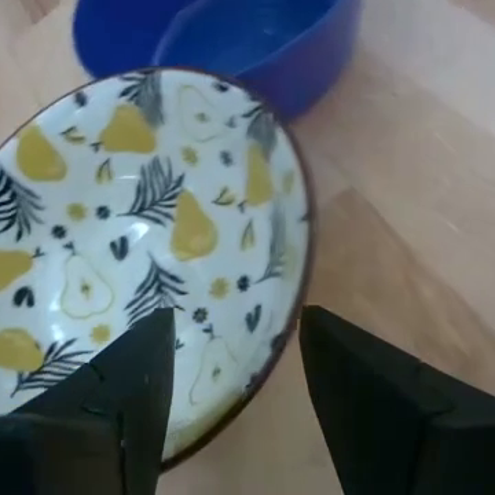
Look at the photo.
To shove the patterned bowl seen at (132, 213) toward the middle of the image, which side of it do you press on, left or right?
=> Left.
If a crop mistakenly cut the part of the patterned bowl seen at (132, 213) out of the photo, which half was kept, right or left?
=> Right.
